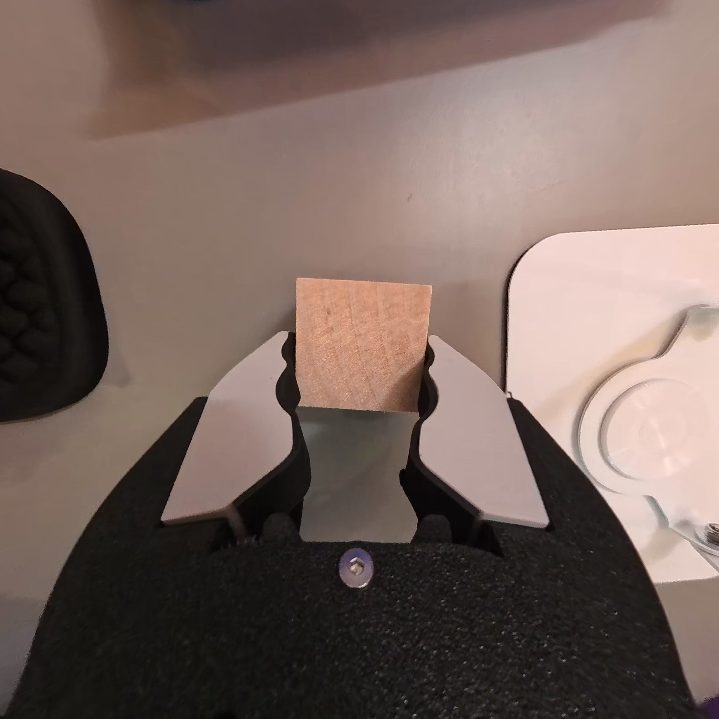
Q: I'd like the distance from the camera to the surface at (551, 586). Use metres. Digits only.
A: 0.051
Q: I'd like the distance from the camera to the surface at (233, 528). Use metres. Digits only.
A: 0.062
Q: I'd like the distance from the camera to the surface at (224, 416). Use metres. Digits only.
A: 0.083
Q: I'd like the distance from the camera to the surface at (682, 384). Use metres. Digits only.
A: 0.169
